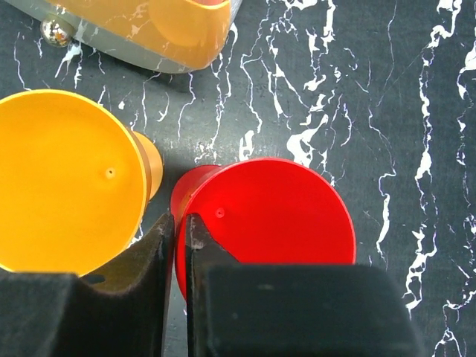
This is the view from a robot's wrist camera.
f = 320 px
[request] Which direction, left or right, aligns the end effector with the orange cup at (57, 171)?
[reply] Left, as far as I can tell.
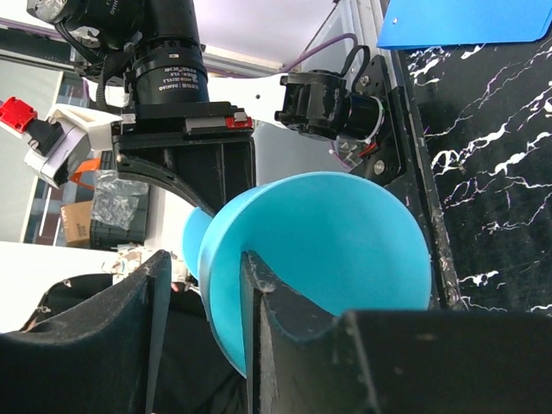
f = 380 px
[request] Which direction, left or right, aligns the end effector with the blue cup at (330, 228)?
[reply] Right, as far as I can tell.
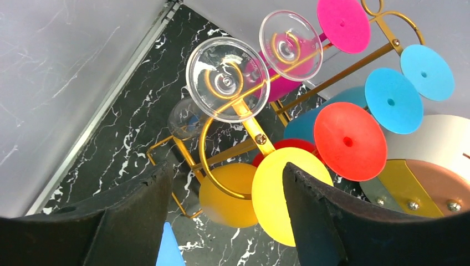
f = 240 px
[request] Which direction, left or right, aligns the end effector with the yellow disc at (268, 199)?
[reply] Right, as far as I can tell.
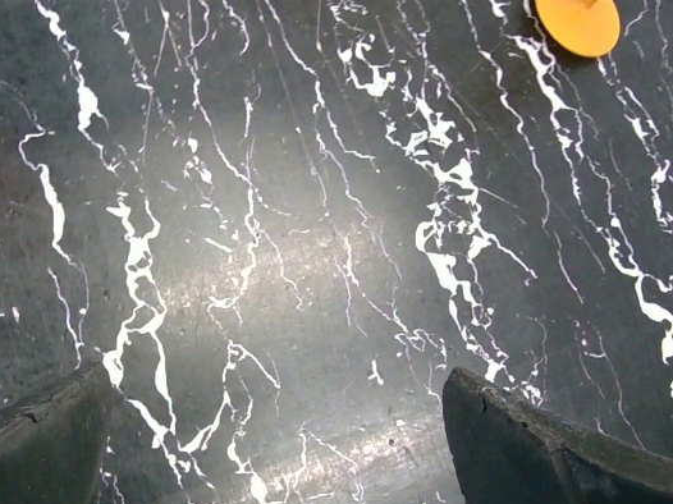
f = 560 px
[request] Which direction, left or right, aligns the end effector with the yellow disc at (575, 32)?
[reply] Right, as far as I can tell.
